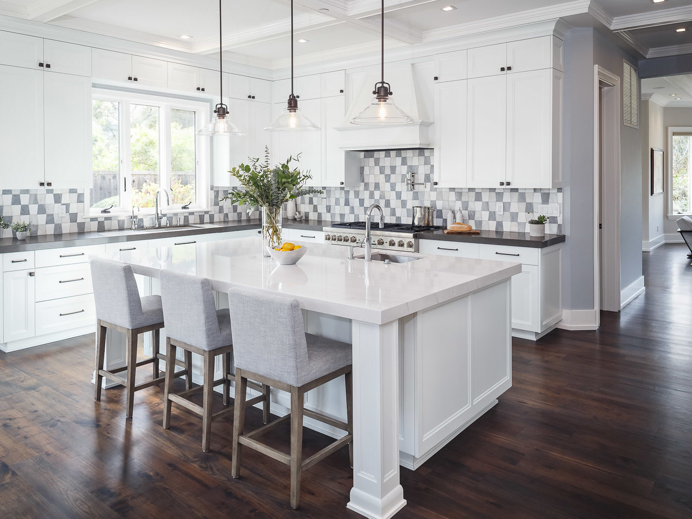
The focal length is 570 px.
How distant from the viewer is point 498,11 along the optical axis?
16.0 ft

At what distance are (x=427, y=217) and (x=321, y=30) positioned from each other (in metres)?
2.11

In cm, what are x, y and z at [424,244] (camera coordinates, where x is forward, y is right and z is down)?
(541, 74, -14)

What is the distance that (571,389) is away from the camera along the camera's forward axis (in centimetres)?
383

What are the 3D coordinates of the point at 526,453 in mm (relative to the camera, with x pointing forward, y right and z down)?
(2928, 910, 984)

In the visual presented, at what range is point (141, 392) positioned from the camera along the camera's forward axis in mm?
3734

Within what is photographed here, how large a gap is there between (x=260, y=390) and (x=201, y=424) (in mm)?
388

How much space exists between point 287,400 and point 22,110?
343 cm

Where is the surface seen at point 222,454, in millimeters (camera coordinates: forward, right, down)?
(2914, -634, 1001)

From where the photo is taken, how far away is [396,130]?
5.74 m

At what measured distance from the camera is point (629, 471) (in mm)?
2736

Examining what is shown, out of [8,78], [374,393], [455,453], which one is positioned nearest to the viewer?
[374,393]

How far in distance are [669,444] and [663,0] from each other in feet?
11.6

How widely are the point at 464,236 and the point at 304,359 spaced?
9.98ft

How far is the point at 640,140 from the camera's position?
681cm

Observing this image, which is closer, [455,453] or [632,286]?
[455,453]

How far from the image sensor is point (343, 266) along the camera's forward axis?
11.2ft

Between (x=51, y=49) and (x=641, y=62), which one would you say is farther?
(x=641, y=62)

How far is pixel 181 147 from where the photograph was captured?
634 centimetres

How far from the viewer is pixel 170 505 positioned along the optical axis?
7.96ft

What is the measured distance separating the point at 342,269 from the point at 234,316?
0.88m

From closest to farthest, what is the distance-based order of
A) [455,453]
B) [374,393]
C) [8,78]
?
[374,393] < [455,453] < [8,78]

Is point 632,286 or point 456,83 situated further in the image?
point 632,286
